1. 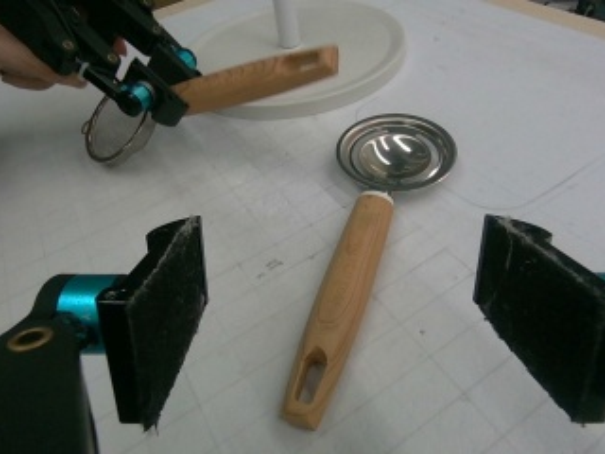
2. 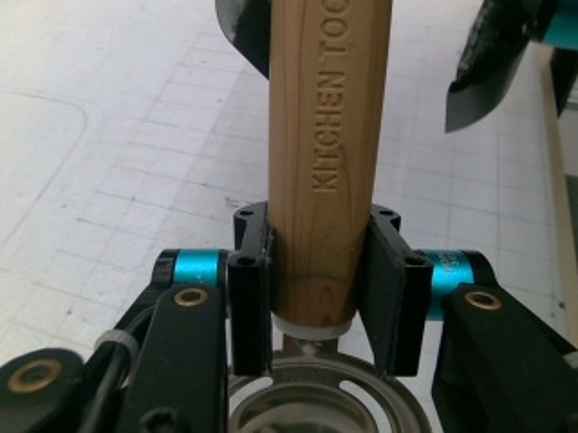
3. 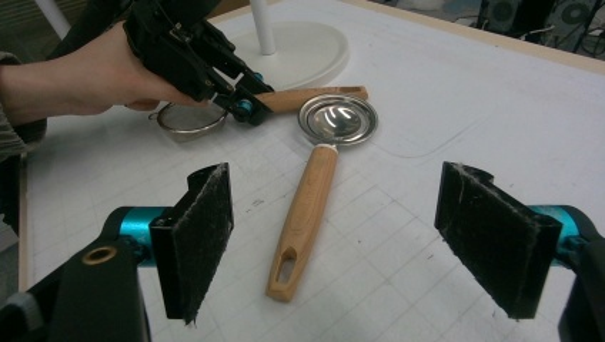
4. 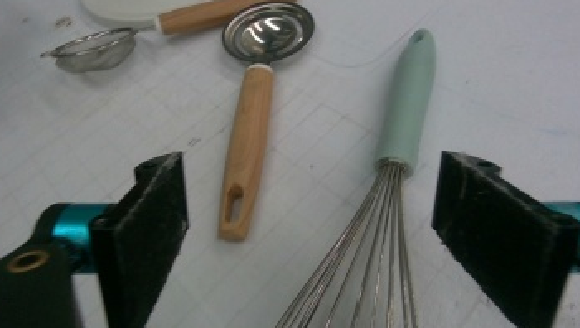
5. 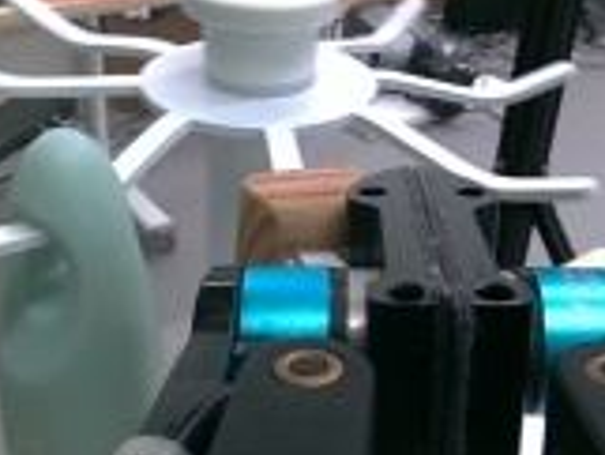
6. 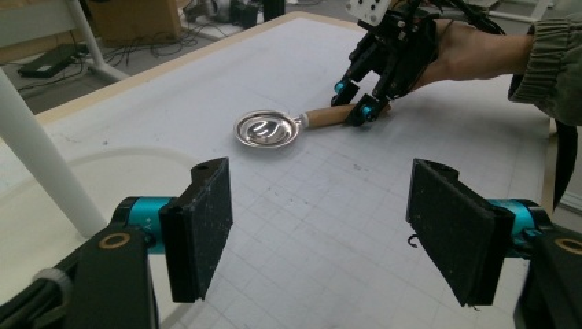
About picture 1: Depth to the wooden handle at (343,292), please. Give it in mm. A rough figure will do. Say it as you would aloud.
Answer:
One hundred eighty-three millimetres
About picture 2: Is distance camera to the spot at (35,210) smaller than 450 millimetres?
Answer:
Yes
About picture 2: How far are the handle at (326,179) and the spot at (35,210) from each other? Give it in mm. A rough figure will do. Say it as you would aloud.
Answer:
Two hundred millimetres
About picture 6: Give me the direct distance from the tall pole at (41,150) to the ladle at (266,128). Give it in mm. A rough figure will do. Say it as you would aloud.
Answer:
Two hundred nine millimetres
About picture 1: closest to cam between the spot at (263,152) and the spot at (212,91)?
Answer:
The spot at (212,91)
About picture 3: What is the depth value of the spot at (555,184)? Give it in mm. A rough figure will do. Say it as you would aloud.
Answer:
Two hundred eleven millimetres
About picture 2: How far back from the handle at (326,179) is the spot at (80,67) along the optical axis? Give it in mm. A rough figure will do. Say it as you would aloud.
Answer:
Two hundred two millimetres
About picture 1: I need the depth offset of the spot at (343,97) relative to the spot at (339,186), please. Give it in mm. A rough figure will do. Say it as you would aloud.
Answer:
Fifty-five millimetres
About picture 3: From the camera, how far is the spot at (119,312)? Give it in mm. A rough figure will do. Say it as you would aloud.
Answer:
Forty-seven millimetres
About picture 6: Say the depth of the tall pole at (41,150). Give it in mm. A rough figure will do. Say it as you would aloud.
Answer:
One hundred seventy-nine millimetres
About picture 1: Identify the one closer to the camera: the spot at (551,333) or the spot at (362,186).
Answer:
The spot at (551,333)
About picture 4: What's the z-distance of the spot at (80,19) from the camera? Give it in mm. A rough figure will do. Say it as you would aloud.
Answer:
Three hundred fifty millimetres
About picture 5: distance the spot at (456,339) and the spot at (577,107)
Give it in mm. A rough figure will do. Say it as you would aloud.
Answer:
Two thousand eight hundred seventy millimetres
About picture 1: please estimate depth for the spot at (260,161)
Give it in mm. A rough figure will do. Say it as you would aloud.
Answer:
Two hundred eighty-two millimetres
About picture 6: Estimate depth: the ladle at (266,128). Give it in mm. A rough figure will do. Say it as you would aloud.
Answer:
Three hundred forty-four millimetres
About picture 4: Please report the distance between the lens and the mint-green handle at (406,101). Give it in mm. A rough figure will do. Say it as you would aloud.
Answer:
Two hundred eight millimetres
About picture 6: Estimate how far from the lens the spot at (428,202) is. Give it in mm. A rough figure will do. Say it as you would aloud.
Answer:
Ninety-three millimetres
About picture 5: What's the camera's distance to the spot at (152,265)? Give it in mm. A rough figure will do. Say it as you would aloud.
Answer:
One thousand eight hundred fifty-nine millimetres
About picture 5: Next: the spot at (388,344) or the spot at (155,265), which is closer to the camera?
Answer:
The spot at (388,344)
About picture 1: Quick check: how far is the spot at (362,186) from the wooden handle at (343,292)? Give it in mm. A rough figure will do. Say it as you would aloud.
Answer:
Ninety millimetres
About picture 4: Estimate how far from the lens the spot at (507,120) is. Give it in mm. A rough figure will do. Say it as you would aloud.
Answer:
Two hundred fifteen millimetres
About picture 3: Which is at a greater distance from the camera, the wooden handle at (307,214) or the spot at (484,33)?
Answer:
The spot at (484,33)
